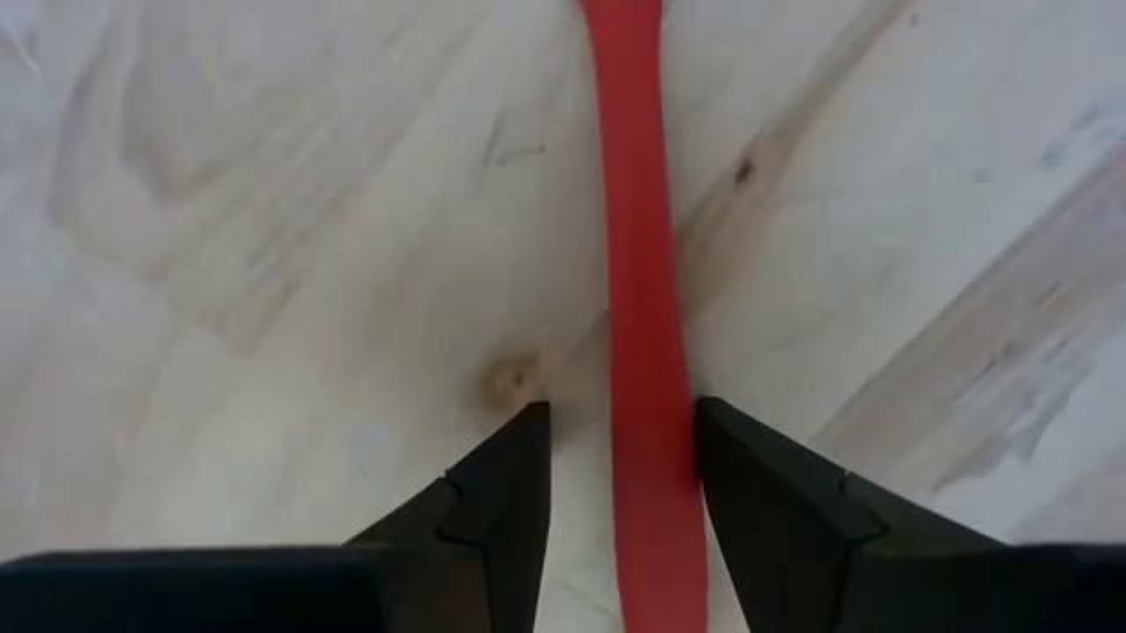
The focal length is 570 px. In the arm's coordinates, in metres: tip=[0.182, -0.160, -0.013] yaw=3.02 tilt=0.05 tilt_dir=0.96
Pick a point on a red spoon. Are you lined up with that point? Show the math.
Red spoon: pixel (658, 507)
Where the gripper would land: (620, 421)
Offset right in the image ~ 0.007 m
Offset up in the image ~ -0.013 m
Image right, in the arm's axes = (cos(yaw), sin(yaw)) = (cos(3.02), sin(3.02)) = (-0.993, 0.121)
Image up, in the arm's axes = (-sin(yaw), cos(yaw)) = (-0.121, -0.993)
Move = offset right * image right + offset up * image up = 0.007 * (-0.993, 0.121) + (-0.013) * (-0.121, -0.993) = (-0.005, 0.014) m
Goal = tip + move = (0.182, -0.160) + (-0.005, 0.014) = (0.177, -0.146) m
Distance to move = sqrt((-0.005)**2 + 0.014**2) = 0.015 m
Lined up (within 0.02 m)? 0.015 < 0.02, so yes
